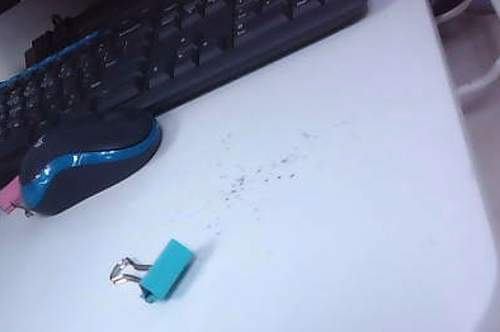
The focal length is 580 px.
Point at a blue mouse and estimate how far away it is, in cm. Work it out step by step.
Pixel: (86, 152)
Edges: (21, 186), (153, 118)
Size in the image = sqrt((153 - 21)**2 + (186 - 118)**2) = 148 px
Real size ~ 9.1 cm
Distance from the camera = focal length * real size / size in the image = 580 * 9.1 / 148 = 35.7 cm
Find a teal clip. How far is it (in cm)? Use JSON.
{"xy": [166, 271], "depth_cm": 24.3}
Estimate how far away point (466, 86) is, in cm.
29.8
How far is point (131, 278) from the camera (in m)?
0.270
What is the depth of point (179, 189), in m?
0.306
